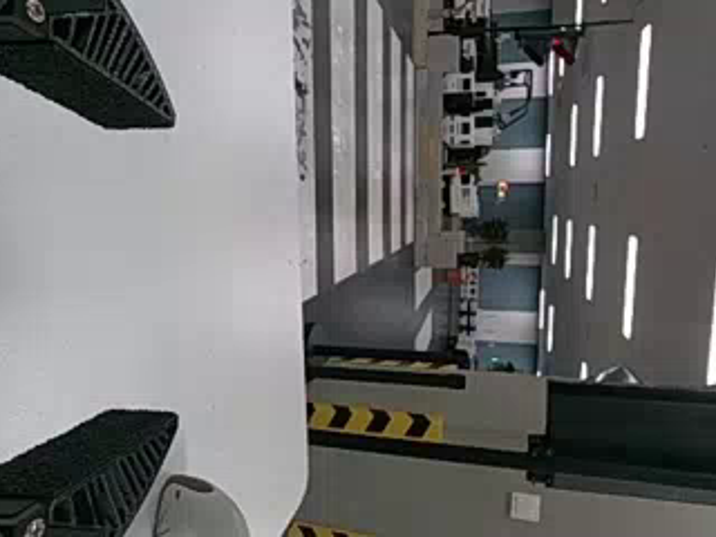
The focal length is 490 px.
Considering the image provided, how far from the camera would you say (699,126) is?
13.389ft

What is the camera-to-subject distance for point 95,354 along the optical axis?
29.8cm

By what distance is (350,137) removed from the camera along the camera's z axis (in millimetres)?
3473

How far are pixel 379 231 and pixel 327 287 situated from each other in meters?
1.510

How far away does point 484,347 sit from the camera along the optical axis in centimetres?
1176.6

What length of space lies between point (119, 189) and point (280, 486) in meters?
0.408

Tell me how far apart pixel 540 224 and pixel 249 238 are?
1155.7 centimetres

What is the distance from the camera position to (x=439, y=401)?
8.049 ft

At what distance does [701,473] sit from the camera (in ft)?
4.167

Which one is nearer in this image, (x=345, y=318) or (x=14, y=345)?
(x=14, y=345)

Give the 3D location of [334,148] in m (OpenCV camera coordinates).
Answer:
(-0.153, -0.775, 3.139)

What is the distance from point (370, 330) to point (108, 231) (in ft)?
12.990

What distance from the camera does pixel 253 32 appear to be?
0.480 meters

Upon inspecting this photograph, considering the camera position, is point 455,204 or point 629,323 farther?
point 455,204

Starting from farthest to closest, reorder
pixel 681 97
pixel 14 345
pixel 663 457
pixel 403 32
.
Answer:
pixel 403 32 > pixel 681 97 > pixel 663 457 > pixel 14 345

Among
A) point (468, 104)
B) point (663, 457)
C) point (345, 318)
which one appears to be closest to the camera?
point (663, 457)

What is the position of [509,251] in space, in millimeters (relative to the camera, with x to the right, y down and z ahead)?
(3564, -399, 11496)

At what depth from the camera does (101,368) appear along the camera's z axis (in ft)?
0.997

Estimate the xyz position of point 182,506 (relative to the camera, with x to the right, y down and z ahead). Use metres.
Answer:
(-0.121, 0.164, 0.333)

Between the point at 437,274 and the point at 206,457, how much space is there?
30.163 feet

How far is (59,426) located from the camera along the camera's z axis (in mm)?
275

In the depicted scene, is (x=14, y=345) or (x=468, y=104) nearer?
(x=14, y=345)

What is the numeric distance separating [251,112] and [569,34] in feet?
20.694
